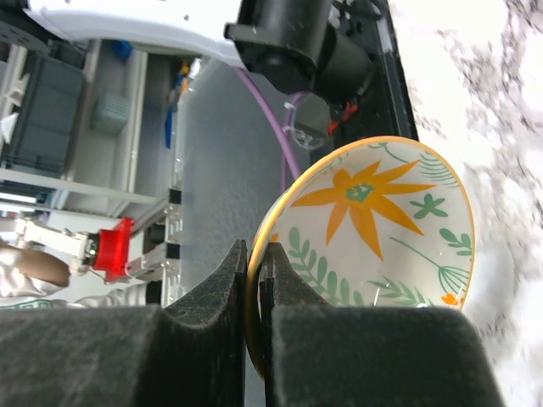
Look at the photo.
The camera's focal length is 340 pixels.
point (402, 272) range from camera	18 cm
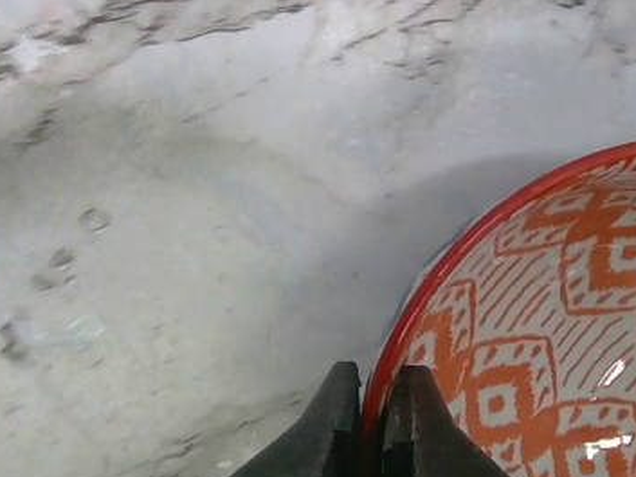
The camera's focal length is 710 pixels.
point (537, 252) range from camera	15 cm
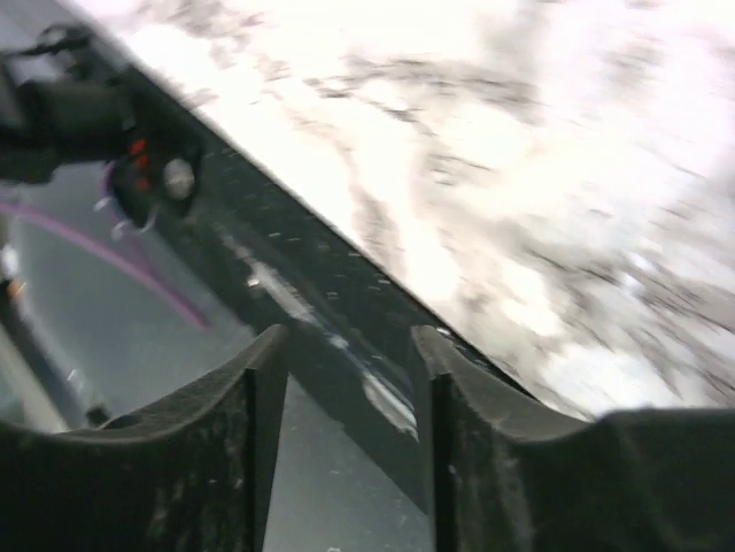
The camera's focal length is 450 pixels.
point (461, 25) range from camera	19 cm
